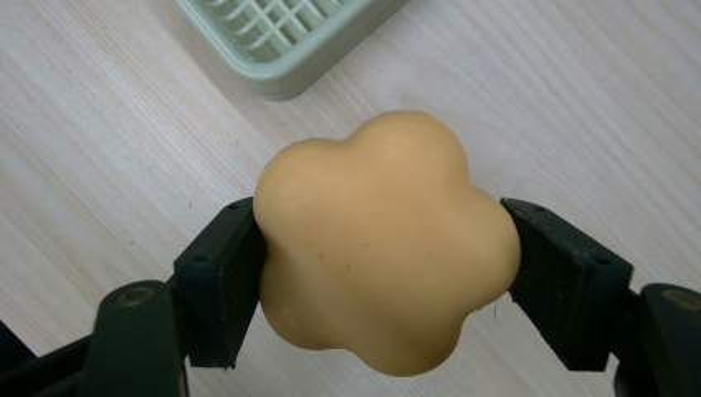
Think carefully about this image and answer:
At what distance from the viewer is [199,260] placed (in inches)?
2.61

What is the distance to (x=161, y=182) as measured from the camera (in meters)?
0.189

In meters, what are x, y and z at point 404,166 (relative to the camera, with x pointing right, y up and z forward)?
(0.010, 0.006, 0.069)

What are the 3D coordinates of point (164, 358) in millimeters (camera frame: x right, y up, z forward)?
(-26, -23, 51)

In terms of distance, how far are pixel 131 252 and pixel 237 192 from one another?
66mm

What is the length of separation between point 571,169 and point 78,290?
270 mm

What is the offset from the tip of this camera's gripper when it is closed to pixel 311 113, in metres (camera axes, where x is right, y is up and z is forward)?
(-0.028, 0.050, 0.072)

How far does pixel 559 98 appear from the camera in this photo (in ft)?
0.596

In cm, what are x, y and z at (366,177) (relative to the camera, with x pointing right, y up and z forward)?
(0.3, 0.4, 6.9)

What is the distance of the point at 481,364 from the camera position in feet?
0.631

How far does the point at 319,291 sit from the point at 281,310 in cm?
1.1

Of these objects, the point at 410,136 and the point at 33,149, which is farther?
the point at 33,149

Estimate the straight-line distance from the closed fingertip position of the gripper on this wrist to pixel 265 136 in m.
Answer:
0.098

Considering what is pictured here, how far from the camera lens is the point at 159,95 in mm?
186

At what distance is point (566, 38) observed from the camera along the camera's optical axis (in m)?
0.180

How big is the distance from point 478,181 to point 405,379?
0.113 m

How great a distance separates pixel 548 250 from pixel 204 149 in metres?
0.167

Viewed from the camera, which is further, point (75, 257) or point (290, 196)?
point (75, 257)

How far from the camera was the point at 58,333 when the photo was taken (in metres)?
0.196

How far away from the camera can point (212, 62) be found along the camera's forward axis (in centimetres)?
18.4

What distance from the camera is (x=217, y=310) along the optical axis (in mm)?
66

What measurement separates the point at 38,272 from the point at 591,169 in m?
0.298

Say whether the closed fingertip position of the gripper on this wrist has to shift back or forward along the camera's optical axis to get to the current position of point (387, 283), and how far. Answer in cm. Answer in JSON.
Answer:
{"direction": "back", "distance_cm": 4.3}

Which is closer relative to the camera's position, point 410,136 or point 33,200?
point 410,136

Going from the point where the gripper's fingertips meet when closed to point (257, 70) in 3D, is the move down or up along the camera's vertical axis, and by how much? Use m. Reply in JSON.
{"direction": "up", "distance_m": 0.061}
